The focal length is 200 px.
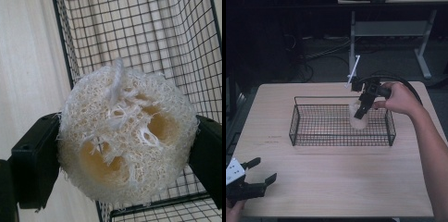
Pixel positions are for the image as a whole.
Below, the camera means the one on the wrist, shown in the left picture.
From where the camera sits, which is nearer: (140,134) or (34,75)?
(140,134)

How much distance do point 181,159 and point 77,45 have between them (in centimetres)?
23.0

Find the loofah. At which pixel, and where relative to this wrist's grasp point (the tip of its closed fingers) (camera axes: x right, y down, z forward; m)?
(125, 139), offset (0.000, 0.003, -0.042)

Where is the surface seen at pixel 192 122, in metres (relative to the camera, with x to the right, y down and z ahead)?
(0.030, 0.004, 0.075)

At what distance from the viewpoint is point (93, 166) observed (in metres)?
0.07

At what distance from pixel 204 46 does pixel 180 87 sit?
0.201 feet

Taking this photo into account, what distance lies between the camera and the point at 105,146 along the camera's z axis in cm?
7.3

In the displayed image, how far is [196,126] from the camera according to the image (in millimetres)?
79

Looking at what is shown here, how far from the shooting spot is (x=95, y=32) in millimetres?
267

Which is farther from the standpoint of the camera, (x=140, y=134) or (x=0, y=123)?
(x=0, y=123)

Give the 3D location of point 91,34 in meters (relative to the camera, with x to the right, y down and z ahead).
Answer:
(-0.027, -0.102, 0.267)

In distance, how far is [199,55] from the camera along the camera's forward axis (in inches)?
10.48

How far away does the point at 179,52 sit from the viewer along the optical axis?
267 millimetres

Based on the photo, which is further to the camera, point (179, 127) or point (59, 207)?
point (59, 207)

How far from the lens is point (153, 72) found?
268 millimetres

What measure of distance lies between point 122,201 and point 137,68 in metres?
0.21

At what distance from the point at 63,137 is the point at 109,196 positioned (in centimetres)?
2.9

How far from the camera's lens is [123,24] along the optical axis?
0.27m
